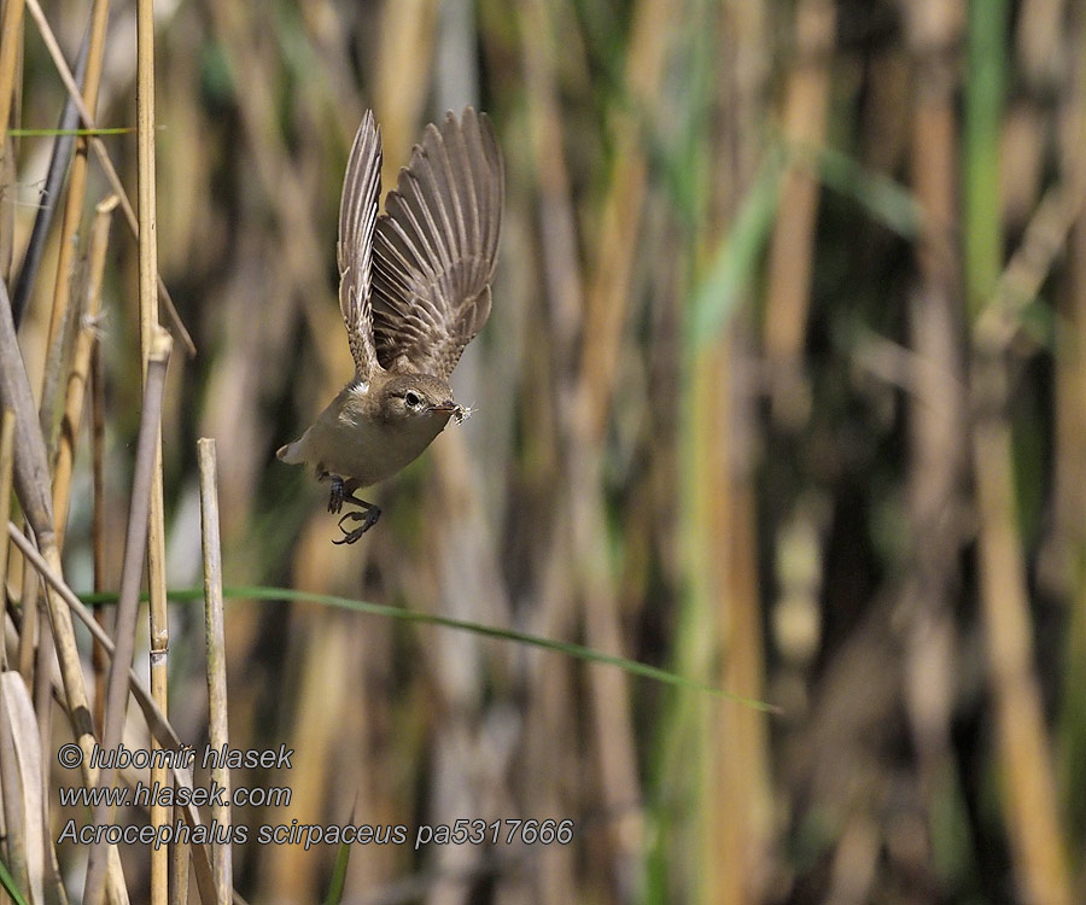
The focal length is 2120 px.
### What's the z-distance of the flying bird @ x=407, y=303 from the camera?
Roughly 554 mm.

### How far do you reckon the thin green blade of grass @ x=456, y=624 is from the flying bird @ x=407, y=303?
Approximately 132 mm.

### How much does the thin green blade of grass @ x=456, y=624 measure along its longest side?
Around 149 mm long.

